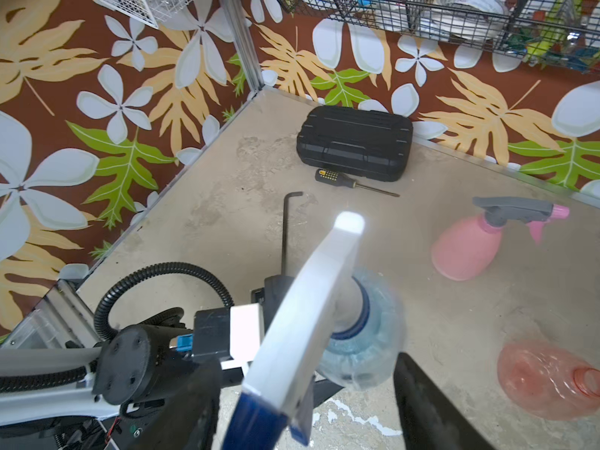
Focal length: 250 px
Could you figure out which of the spot at pixel column 539, row 344 and the spot at pixel column 195, row 411 is farther away?
a) the spot at pixel column 195, row 411
b) the spot at pixel column 539, row 344
Answer:
b)
